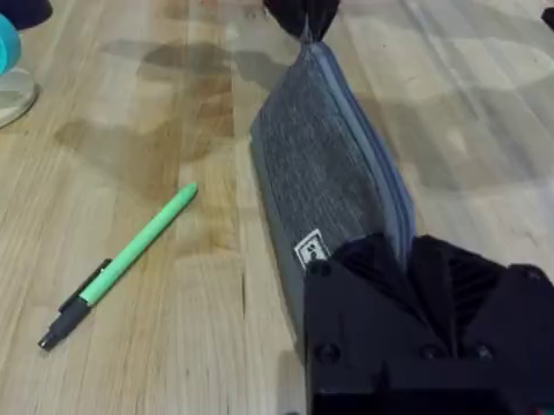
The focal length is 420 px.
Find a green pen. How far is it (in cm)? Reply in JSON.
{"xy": [75, 309], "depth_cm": 25.4}
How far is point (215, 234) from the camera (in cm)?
30.0
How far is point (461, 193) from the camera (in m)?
0.33
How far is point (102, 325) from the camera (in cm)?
25.6
